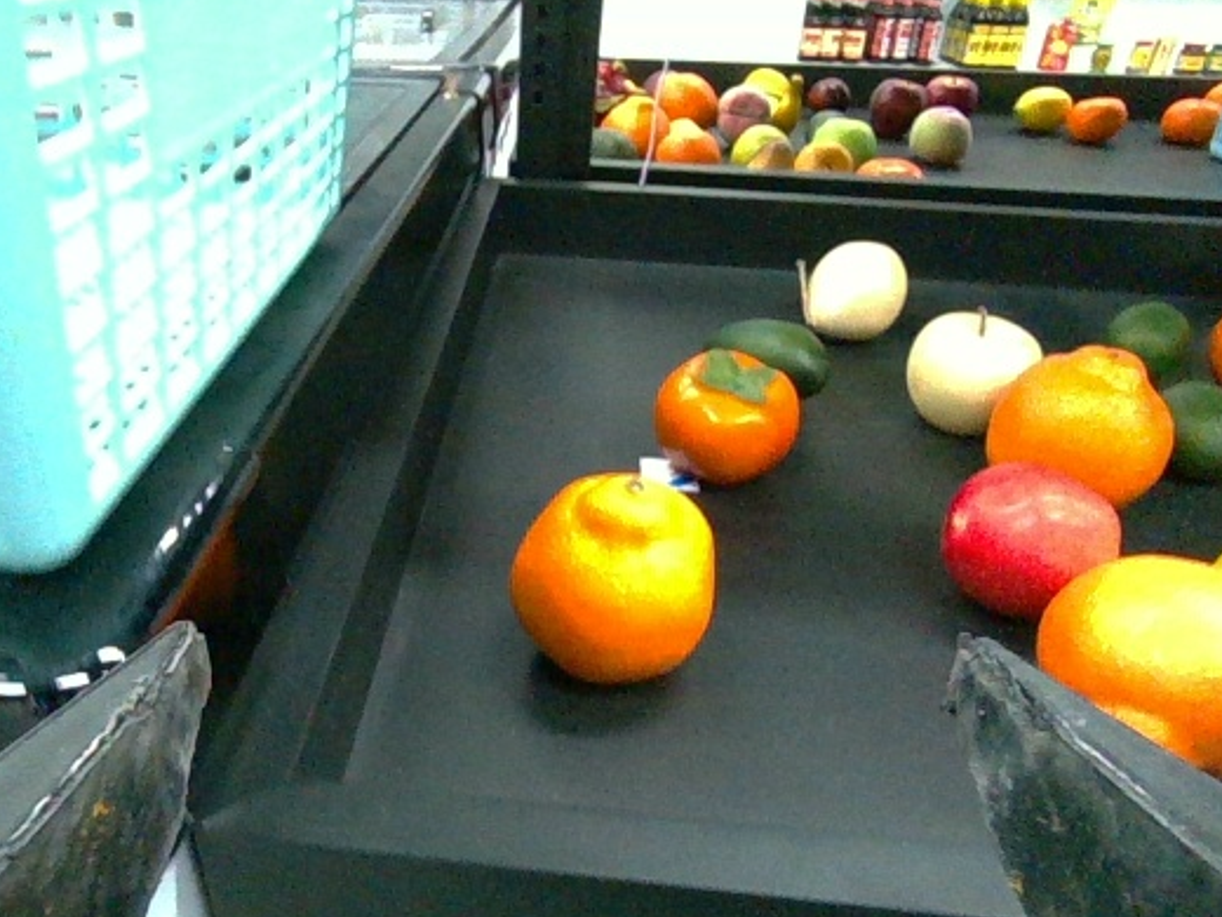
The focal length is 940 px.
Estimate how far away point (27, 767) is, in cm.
7.5
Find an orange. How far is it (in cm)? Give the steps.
Pixel: (614, 574)
Endpoints: (613, 473), (613, 685)
Size in the image = 685 - 473 = 212 px
Real size ≈ 9.8 cm
Depth = focal length × real size / size in the image = 940 × 9.8 / 212 = 43.5 cm
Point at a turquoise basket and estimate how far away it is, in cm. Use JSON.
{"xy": [29, 201], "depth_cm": 19.1}
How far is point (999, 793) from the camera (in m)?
0.092
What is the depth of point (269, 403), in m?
0.330
